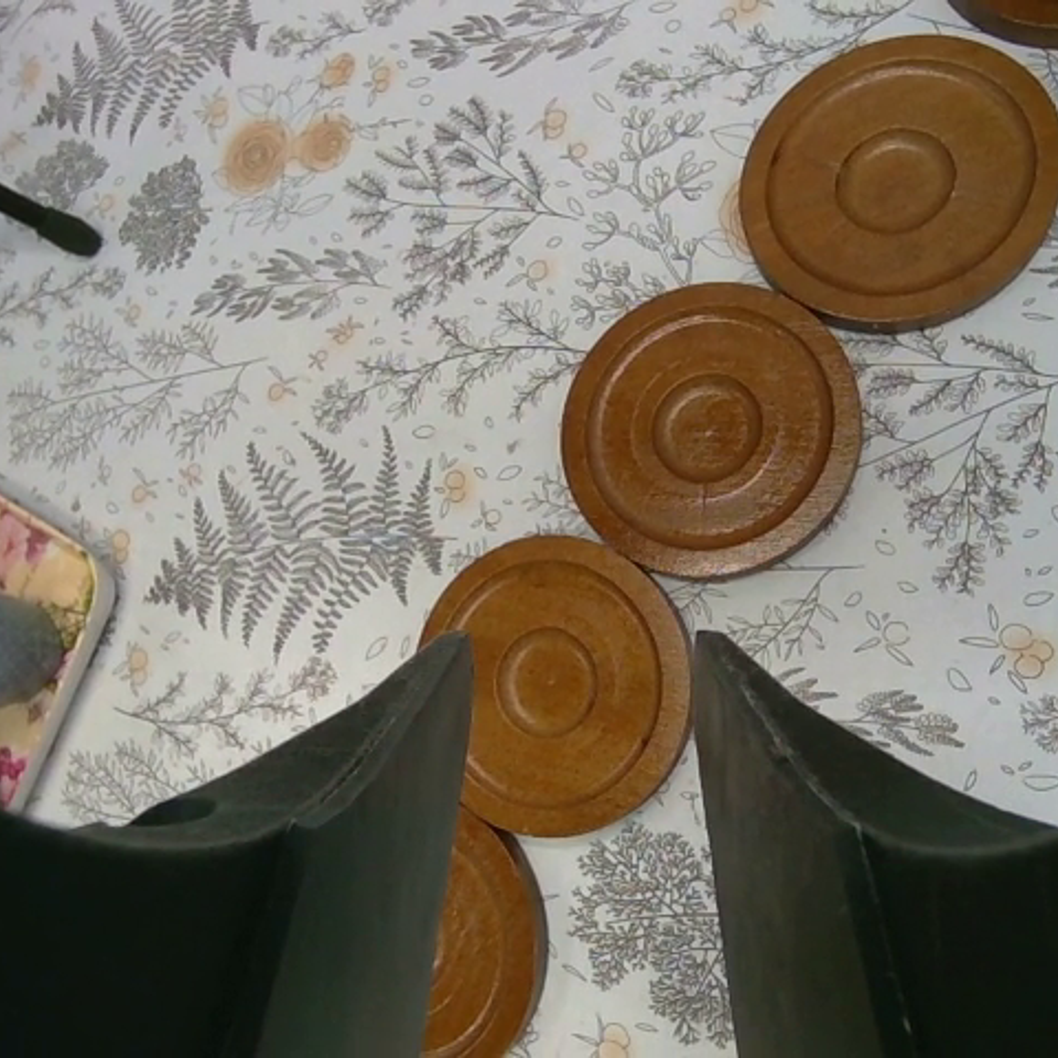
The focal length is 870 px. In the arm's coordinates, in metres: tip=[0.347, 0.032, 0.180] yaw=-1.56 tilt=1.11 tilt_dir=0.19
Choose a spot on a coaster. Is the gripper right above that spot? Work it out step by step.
Coaster: at (713, 413)
Where the gripper would land: (747, 685)
Gap right in the picture ≈ -0.007 m
Gap up in the picture ≈ 0.097 m
Picture right, in the arm's axes = (cos(yaw), sin(yaw)) = (cos(-1.56), sin(-1.56)) = (0.011, -1.000)
Picture up, in the arm's axes = (-sin(yaw), cos(yaw)) = (1.000, 0.011)
Move = gap right × picture right + gap up × picture up = -0.007 × (0.011, -1.000) + 0.097 × (1.000, 0.011) = (0.097, 0.008) m
Goal = tip + move = (0.347, 0.032) + (0.097, 0.008) = (0.444, 0.040) m
Length of the move = √(0.097² + 0.008²) = 0.097 m
Lined up (within 0.02 m)? 0.097 ≥ 0.02, so no
